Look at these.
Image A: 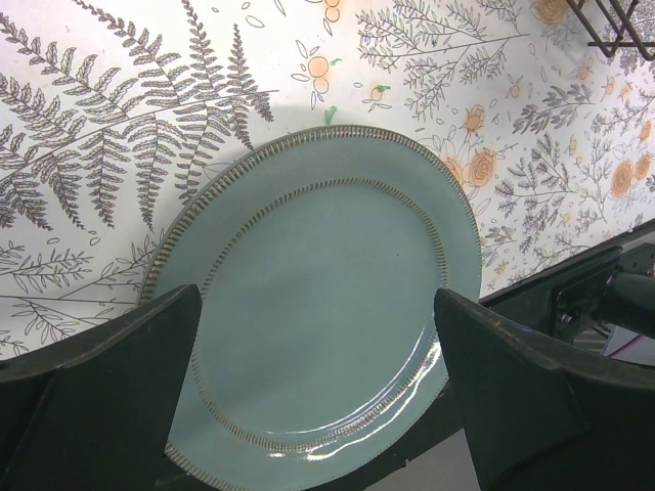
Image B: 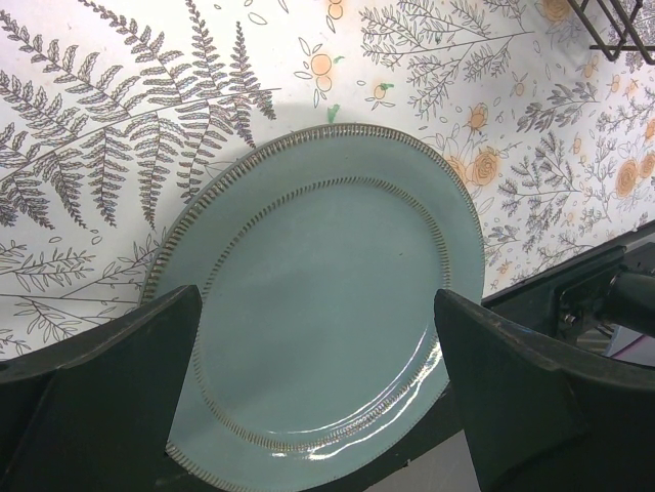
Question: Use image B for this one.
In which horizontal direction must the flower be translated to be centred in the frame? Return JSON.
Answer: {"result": "left"}

